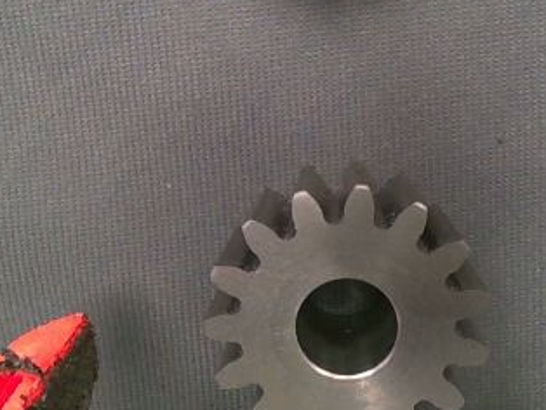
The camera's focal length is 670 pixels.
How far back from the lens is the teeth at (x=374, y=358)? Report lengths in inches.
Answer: 4.0
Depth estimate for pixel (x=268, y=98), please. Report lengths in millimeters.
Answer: 116
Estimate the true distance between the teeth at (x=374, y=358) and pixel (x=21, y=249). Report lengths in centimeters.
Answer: 6.8
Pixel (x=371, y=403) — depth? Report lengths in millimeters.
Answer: 99
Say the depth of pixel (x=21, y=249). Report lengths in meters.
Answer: 0.126
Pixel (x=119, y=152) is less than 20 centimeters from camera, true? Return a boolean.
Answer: True
